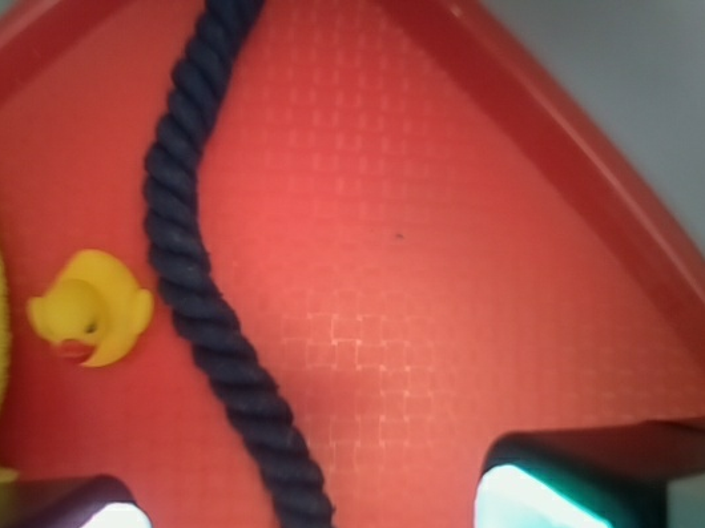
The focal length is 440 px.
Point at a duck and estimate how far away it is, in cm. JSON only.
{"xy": [95, 311], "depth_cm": 11.5}
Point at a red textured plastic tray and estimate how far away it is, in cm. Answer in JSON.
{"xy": [450, 269], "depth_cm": 14.8}
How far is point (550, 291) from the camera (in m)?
0.152
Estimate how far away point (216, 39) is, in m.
0.136
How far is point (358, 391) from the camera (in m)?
0.144
